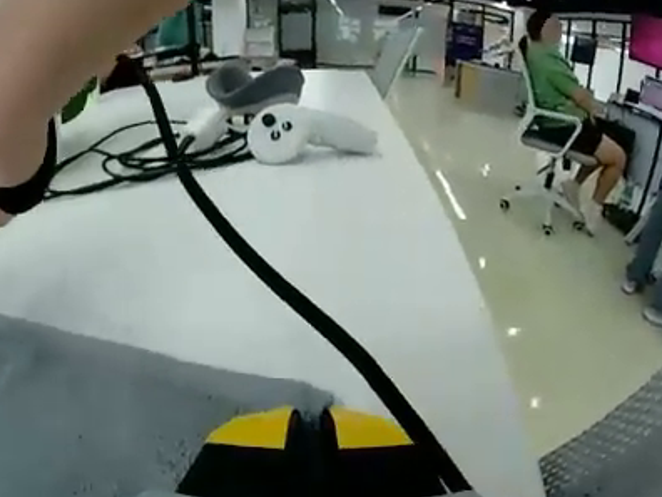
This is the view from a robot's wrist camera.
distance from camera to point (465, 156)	110 inches.
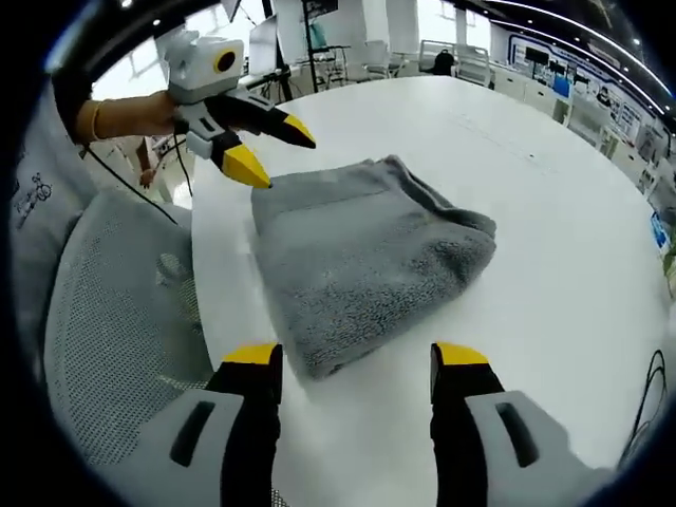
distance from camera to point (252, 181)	7 inches.
